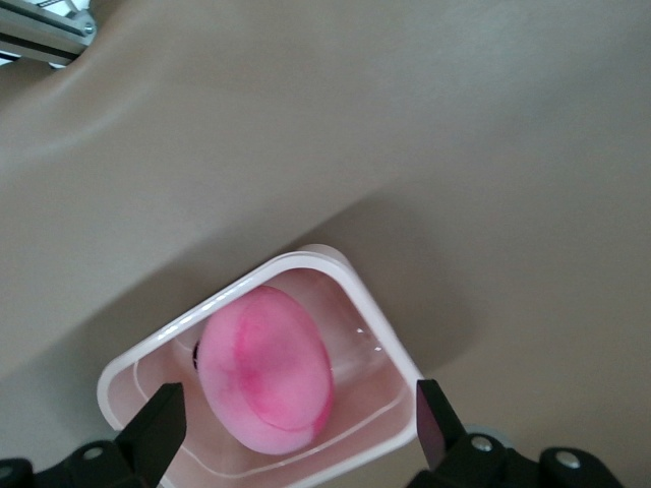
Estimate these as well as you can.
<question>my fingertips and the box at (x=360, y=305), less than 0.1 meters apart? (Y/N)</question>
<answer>N</answer>
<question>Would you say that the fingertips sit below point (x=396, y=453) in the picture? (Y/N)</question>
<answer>N</answer>
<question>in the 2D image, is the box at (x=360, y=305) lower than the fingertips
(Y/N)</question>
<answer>N</answer>
